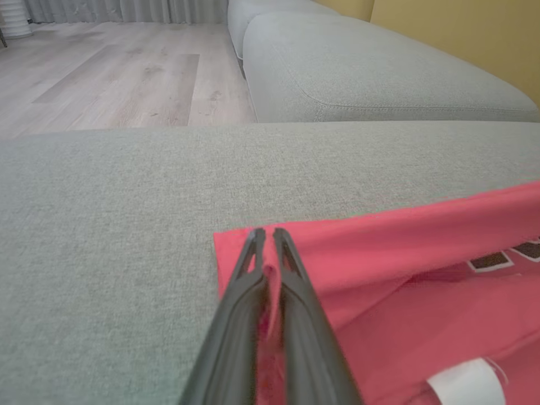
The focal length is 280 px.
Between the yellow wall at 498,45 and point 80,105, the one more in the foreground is the yellow wall at 498,45.
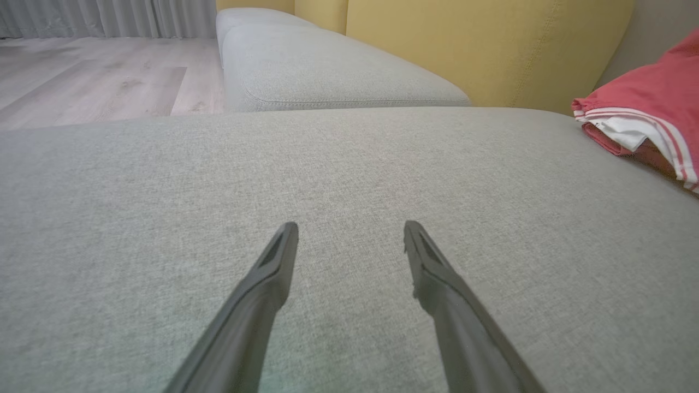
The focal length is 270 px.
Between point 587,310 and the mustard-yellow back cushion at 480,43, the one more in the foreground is point 587,310.
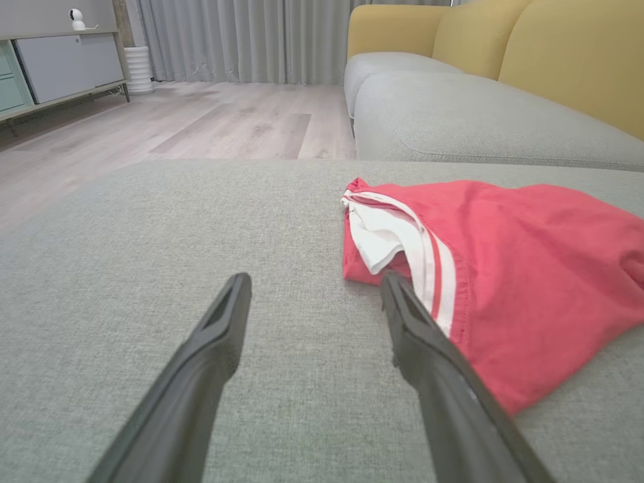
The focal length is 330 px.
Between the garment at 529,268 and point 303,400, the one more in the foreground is point 303,400.
